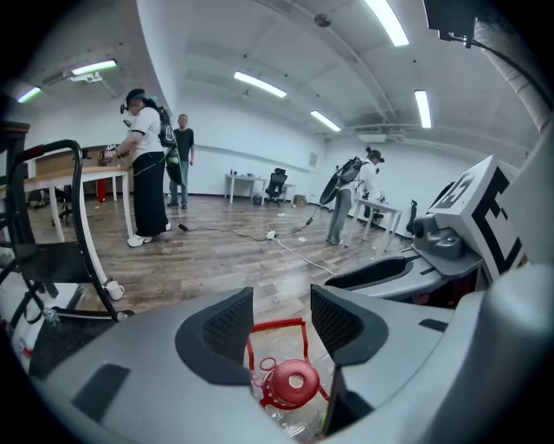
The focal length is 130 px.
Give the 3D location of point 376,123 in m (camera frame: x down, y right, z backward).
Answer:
(-3.216, 3.074, -3.062)

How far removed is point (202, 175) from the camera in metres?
3.382

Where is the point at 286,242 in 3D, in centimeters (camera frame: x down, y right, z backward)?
(24.3, 6.2, -167.8)

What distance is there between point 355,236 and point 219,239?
250.5cm

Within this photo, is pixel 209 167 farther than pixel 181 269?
Yes

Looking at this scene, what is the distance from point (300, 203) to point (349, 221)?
2.018m

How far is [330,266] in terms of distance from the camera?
51.34 inches

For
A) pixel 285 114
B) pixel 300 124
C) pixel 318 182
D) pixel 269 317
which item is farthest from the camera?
pixel 318 182

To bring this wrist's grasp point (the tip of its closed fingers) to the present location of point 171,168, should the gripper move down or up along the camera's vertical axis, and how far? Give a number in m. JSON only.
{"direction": "up", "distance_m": 0.624}

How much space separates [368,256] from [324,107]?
4.191m

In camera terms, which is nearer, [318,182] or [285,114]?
[285,114]

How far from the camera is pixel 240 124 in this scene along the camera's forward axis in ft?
10.785

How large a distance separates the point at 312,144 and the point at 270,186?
2902 mm

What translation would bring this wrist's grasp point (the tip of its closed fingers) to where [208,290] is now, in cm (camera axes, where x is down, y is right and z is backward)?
(38.3, -48.7, -63.6)

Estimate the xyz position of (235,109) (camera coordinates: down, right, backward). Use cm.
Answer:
(-332.0, -134.8, -301.7)

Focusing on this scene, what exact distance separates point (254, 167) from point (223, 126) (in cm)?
157.5

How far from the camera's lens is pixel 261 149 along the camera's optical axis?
394.6cm

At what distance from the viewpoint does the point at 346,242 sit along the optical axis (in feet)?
6.217

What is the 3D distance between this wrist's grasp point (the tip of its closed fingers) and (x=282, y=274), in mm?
1028

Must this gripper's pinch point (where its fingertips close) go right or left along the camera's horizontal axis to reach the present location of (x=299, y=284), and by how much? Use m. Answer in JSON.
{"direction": "right", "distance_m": 0.138}

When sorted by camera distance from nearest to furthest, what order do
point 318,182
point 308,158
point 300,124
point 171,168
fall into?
point 171,168 < point 300,124 < point 308,158 < point 318,182

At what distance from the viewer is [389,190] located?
3.421 m

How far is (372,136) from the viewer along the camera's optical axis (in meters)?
3.181

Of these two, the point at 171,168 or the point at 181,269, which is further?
the point at 171,168

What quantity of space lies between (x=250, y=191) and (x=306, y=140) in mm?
2977

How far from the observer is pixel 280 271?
1095mm

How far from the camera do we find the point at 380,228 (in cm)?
377.5
